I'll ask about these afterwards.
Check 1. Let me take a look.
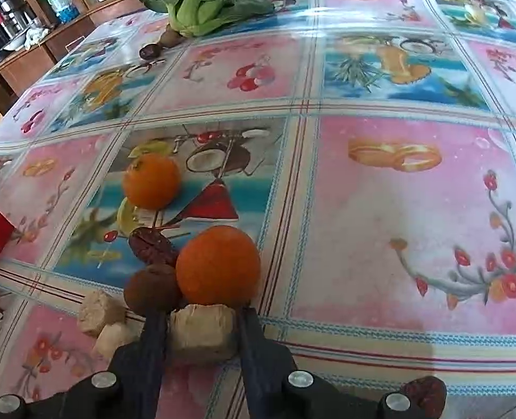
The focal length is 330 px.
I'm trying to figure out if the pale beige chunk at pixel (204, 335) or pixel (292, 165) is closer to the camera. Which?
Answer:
The pale beige chunk at pixel (204, 335)
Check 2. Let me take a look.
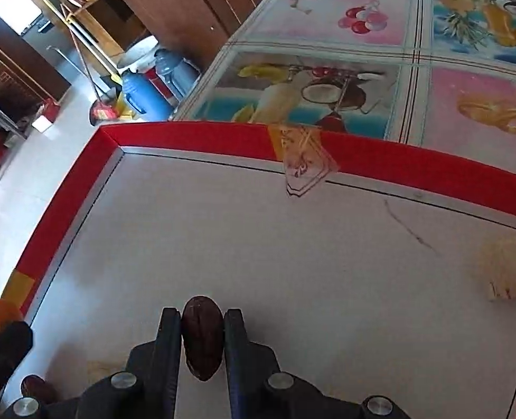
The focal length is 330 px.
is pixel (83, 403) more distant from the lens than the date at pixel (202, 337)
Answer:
No
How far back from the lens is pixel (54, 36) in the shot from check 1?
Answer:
1060 mm
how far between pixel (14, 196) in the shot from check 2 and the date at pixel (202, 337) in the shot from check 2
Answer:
2764 mm
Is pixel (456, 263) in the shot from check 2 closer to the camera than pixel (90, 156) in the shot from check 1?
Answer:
Yes
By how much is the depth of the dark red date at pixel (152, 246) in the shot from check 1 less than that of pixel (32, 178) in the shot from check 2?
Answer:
1932 mm
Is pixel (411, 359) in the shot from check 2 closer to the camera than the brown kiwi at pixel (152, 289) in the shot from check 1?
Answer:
Yes
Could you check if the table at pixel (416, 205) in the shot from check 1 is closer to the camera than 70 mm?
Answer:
No
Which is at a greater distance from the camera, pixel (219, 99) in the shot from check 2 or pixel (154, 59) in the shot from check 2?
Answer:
Pixel (154, 59) in the shot from check 2
